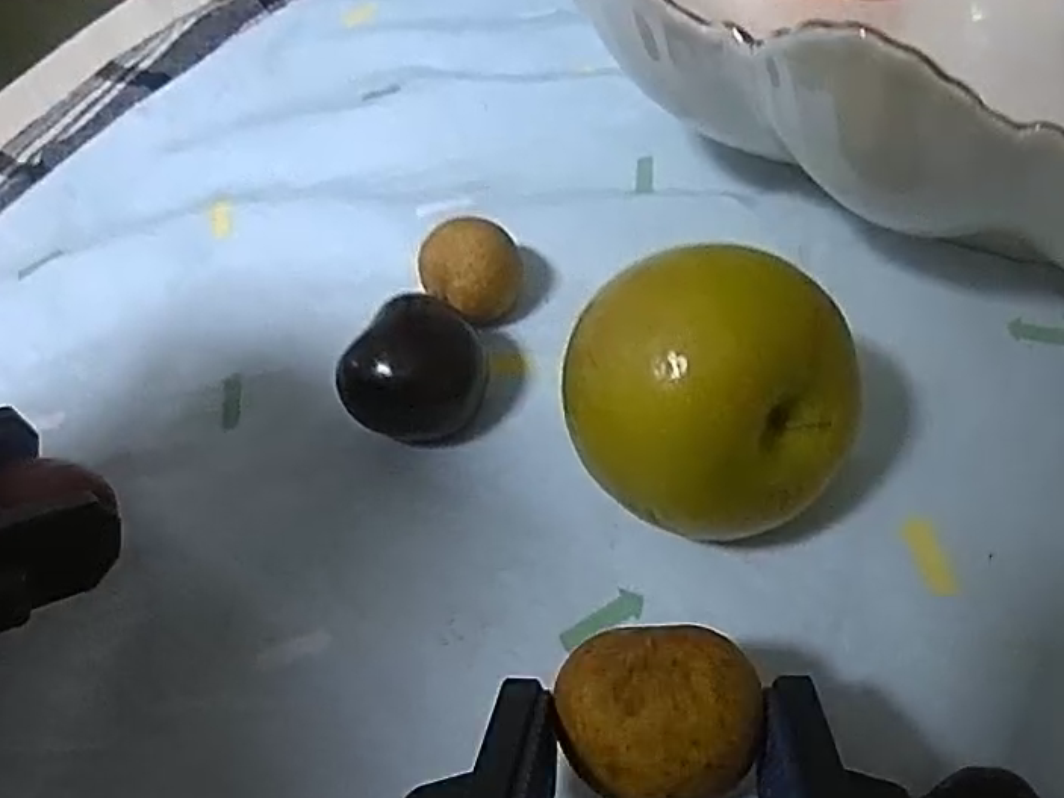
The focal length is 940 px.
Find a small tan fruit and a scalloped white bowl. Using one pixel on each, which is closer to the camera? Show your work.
Small tan fruit: at (654, 704), depth ≈ 10.7 cm
Scalloped white bowl: at (948, 103), depth ≈ 13.2 cm
Compare the depths: 10.7 < 13.2
Closer: small tan fruit
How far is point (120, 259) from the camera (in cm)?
21.7
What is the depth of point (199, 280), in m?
0.210
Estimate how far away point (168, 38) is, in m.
0.300
